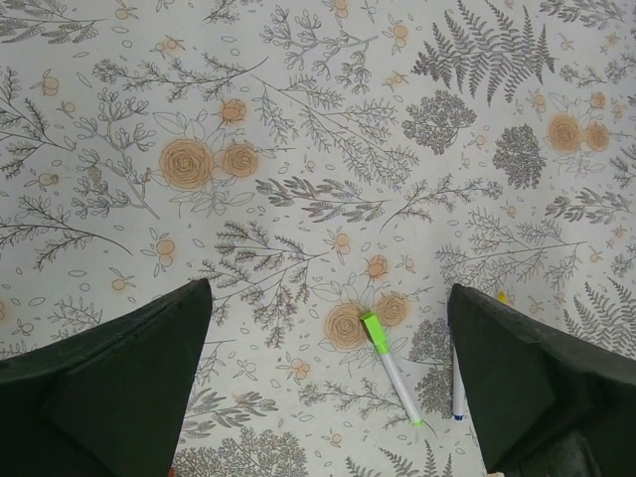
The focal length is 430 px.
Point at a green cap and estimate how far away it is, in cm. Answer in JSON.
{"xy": [372, 320], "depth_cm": 35.0}
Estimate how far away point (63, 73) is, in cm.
30.7
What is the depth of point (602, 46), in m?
0.440
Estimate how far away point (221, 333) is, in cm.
33.0
